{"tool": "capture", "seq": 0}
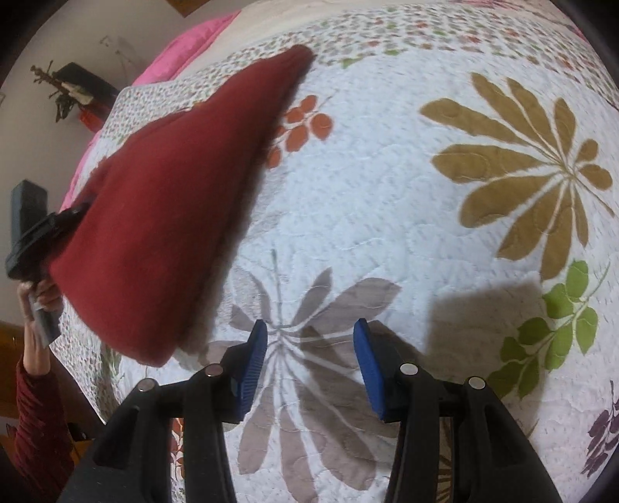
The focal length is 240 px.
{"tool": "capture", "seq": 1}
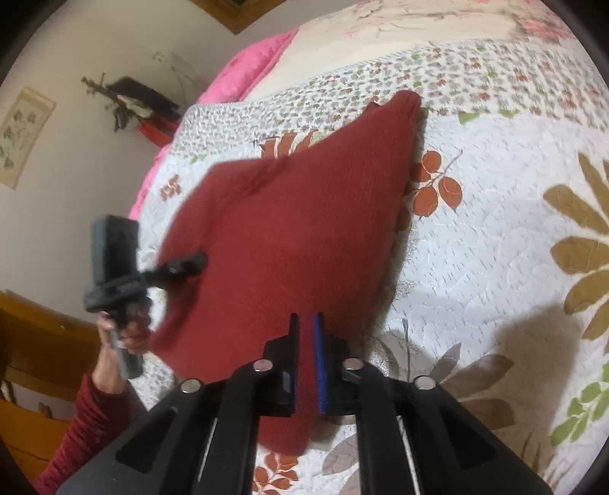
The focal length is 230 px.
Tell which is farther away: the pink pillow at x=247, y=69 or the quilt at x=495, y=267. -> the pink pillow
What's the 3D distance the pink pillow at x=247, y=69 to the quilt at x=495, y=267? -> approximately 83.2 cm
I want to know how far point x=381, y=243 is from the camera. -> approximately 16.0 cm
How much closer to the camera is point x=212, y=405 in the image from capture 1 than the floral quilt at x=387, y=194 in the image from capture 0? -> 6.1 cm
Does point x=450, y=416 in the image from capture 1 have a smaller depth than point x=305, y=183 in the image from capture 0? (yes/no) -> yes
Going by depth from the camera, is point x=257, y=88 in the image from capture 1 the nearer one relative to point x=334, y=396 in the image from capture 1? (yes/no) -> no
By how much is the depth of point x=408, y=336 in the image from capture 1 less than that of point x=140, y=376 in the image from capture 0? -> 5.0 cm
